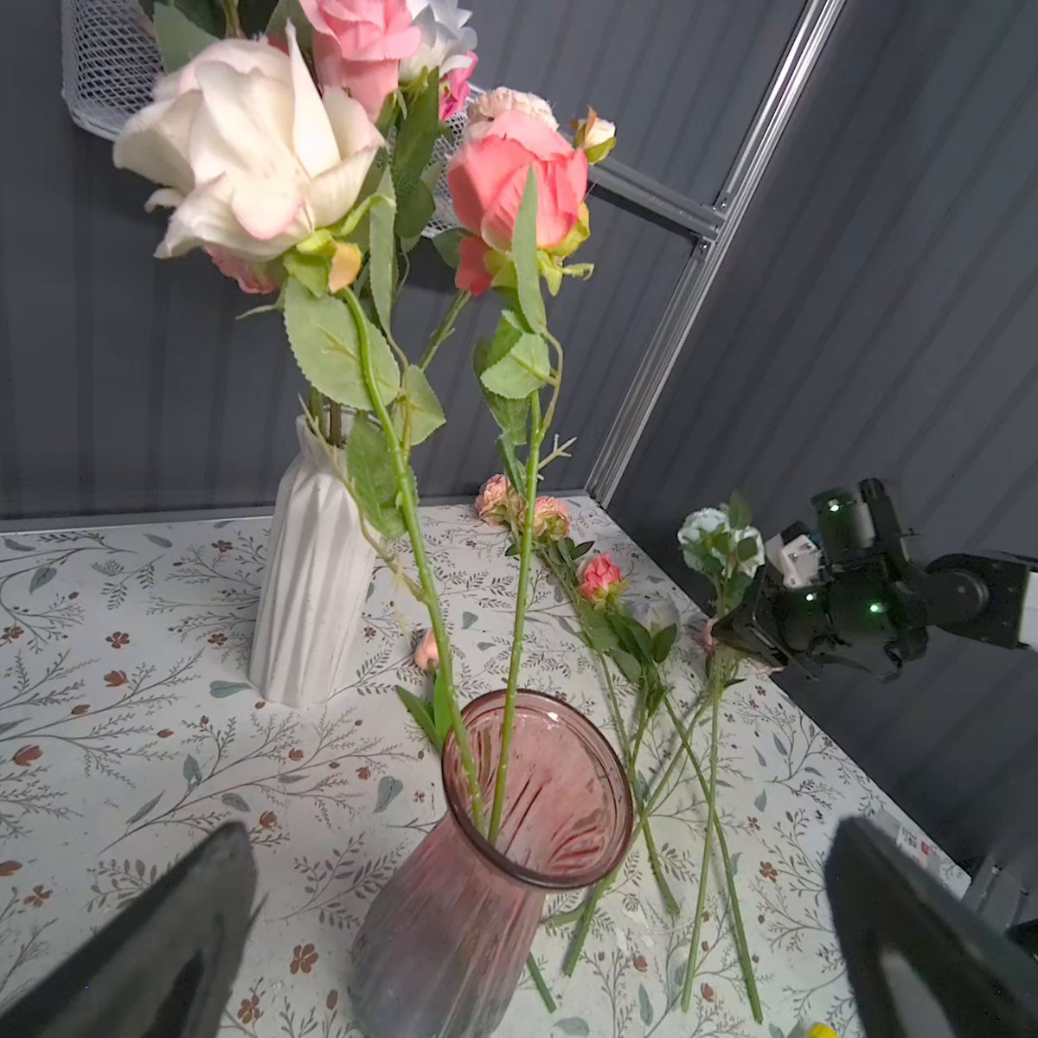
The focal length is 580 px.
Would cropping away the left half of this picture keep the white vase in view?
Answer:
no
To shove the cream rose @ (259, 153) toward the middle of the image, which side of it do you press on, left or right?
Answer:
left
